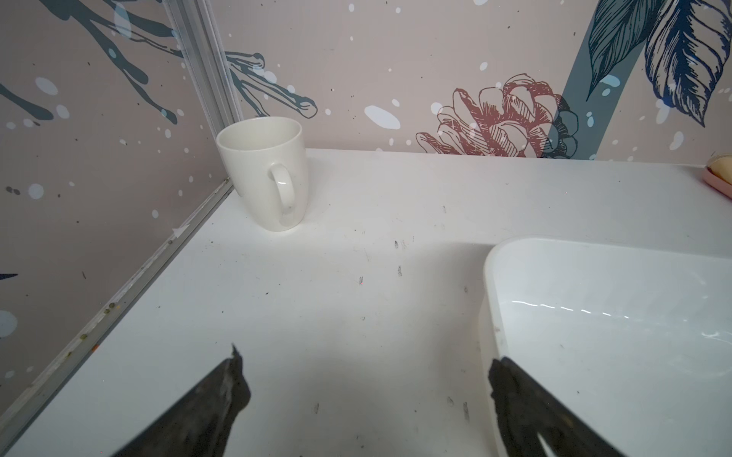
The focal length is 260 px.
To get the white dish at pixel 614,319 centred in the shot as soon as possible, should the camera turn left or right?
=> Right
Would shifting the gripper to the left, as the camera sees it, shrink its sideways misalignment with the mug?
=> Yes
